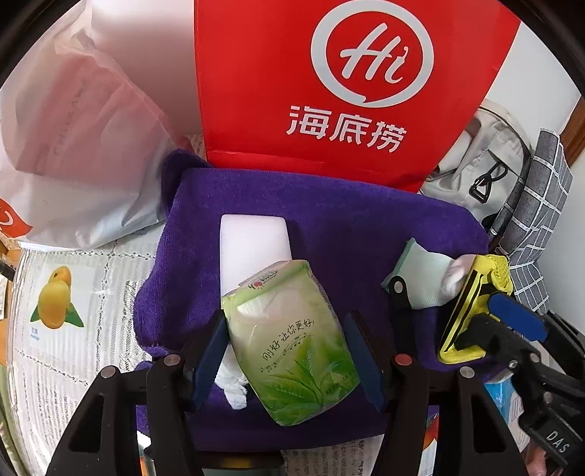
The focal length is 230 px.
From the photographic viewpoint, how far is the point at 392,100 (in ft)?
0.444

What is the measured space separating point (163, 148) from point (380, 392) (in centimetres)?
21.0

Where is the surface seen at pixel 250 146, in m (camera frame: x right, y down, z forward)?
(-0.033, -0.074, 0.174)

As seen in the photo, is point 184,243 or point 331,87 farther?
point 184,243

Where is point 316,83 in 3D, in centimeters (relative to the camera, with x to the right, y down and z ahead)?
(1.6, -10.2, 12.6)

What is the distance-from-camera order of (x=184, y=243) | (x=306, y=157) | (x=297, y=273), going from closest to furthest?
(x=297, y=273) → (x=184, y=243) → (x=306, y=157)

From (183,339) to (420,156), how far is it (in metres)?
0.242

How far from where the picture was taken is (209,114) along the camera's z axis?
0.145 metres

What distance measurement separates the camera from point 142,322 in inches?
4.47

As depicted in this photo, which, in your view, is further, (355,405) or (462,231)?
(462,231)

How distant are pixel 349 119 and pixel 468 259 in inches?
5.98

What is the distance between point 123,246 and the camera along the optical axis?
169 millimetres

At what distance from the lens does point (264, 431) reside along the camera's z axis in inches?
4.10

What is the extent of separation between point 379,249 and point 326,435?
167 millimetres

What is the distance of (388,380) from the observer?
0.208ft

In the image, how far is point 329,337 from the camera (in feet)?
0.343

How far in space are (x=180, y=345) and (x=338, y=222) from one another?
0.167 m

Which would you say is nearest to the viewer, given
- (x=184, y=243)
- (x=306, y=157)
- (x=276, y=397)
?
(x=276, y=397)

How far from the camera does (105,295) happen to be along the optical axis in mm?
145

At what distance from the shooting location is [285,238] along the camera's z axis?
0.546ft

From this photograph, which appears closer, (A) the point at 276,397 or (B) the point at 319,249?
(A) the point at 276,397

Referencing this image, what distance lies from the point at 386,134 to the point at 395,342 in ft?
0.568

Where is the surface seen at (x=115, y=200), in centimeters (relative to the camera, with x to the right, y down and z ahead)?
(-13.1, -3.1, 13.3)
